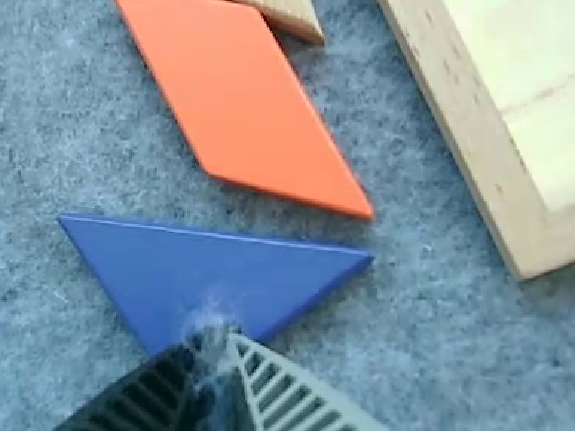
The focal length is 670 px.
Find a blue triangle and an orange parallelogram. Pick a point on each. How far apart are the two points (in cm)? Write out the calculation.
Blue triangle: pixel (176, 281), depth: about 13.4 cm
Orange parallelogram: pixel (254, 130), depth: about 13.4 cm
Difference across the image: about 3.4 cm
Depth difference = 13.4 - 13.4 = 0.0 cm
Distance = sqrt(difference across the image^2 + depth difference^2) = sqrt(3.4^2 + 0.0^2) = 3.4 cm
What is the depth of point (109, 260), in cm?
13.7
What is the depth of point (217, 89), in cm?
13.6
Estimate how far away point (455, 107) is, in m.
0.127
